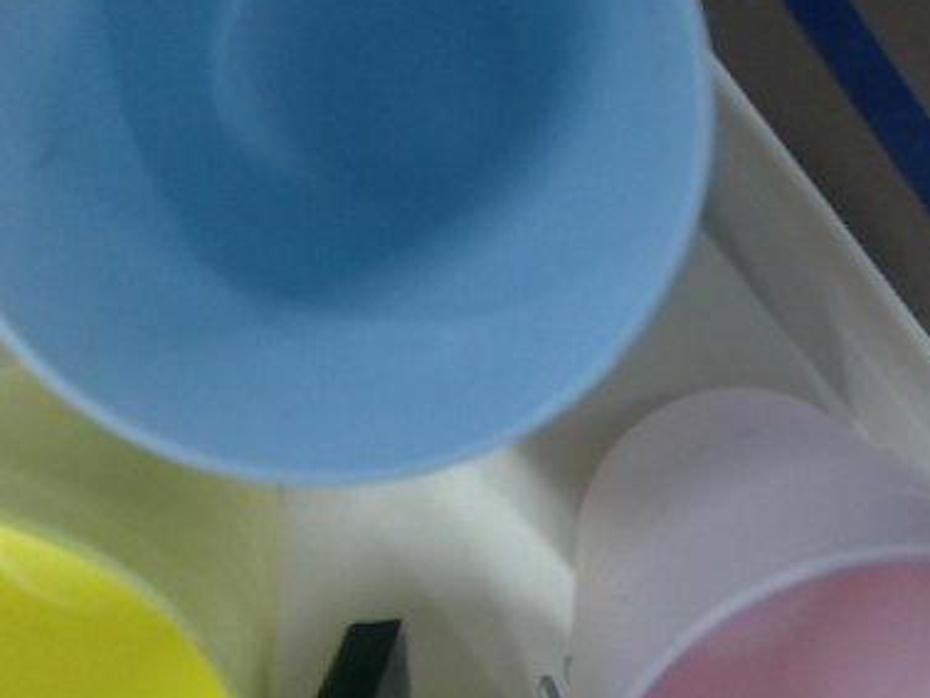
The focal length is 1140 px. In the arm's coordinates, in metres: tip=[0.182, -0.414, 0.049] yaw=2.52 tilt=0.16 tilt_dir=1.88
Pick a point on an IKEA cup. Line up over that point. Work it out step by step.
IKEA cup: pixel (852, 667)
Spot straight below the gripper: (627, 492)
Error right in the picture: about 0.040 m
Error up in the picture: about -0.029 m
Picture right, in the arm's axes = (cos(yaw), sin(yaw)) = (cos(2.52), sin(2.52)) = (-0.813, 0.582)
Picture up, in the arm's axes = (-sin(yaw), cos(yaw)) = (-0.582, -0.813)
Move = error right * picture right + error up * picture up = 0.040 * (-0.813, 0.582) + (-0.029) * (-0.582, -0.813) = (-0.016, 0.047) m
Goal = tip + move = (0.182, -0.414) + (-0.016, 0.047) = (0.166, -0.367) m
Distance to move = sqrt((-0.016)^2 + 0.047^2) = 0.050 m
Lined up to begin with (within 0.02 m)? 0.050 >= 0.02, so no
